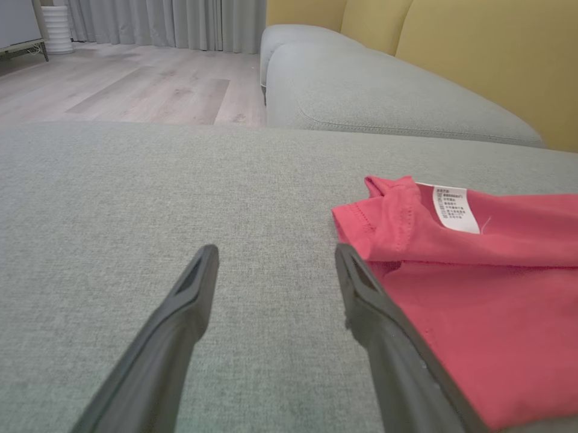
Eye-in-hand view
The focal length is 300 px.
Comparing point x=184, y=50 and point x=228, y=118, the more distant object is point x=184, y=50.
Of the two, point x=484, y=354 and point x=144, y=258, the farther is point x=144, y=258.
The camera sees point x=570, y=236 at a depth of 20.2 centimetres.
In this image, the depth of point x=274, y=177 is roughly 25.6 centimetres.
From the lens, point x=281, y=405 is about 11.9 centimetres away.
